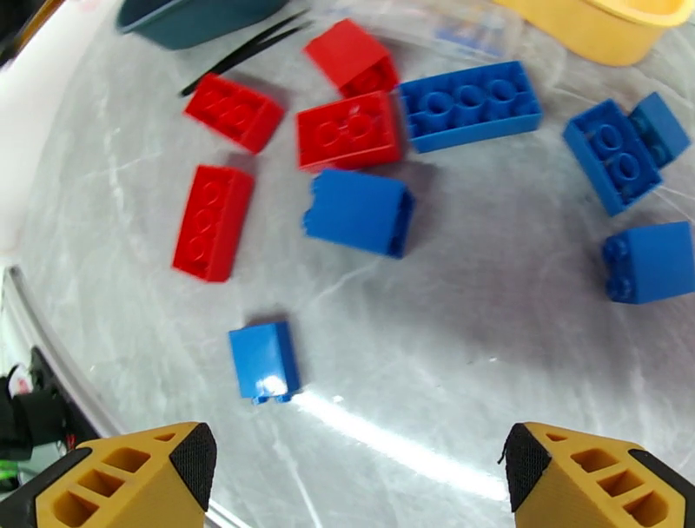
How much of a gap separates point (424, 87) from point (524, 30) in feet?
0.268

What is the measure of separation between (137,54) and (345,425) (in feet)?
1.242

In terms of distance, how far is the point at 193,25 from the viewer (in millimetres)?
196

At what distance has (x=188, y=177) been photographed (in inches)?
8.86

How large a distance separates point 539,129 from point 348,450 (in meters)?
0.196

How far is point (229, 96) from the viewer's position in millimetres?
199

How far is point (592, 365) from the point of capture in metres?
0.146

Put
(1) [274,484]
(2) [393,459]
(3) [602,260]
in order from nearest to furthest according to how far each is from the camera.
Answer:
(3) [602,260], (2) [393,459], (1) [274,484]

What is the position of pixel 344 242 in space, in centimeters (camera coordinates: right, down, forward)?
(-0.5, -1.0, 15.4)

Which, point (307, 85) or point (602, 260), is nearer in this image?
point (602, 260)

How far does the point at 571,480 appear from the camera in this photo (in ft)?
0.191

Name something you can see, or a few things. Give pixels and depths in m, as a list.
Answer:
- small blue brick [264,360]: 0.182 m

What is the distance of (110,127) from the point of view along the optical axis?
0.878 feet

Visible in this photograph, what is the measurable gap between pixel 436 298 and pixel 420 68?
0.125 metres

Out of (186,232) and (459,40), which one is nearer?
(459,40)

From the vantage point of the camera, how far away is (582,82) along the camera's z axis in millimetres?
151

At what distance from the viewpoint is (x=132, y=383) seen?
236mm

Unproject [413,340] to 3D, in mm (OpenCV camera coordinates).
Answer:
(28, 36, 174)
